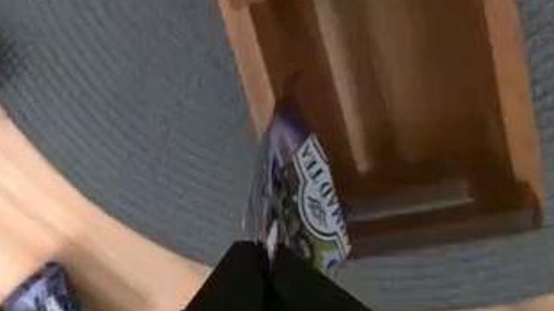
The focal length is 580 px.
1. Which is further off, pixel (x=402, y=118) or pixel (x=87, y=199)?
Farther: pixel (x=87, y=199)
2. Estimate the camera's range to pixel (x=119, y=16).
I'd say 23.0 cm.
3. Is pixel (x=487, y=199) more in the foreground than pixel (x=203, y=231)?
yes
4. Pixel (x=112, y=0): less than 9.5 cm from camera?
no
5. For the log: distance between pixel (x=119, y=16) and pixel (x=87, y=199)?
Around 8.7 cm, point to point.
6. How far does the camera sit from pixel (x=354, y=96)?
Maybe 21.9 cm.
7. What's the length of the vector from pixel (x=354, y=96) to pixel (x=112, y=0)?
It's about 10.4 cm.
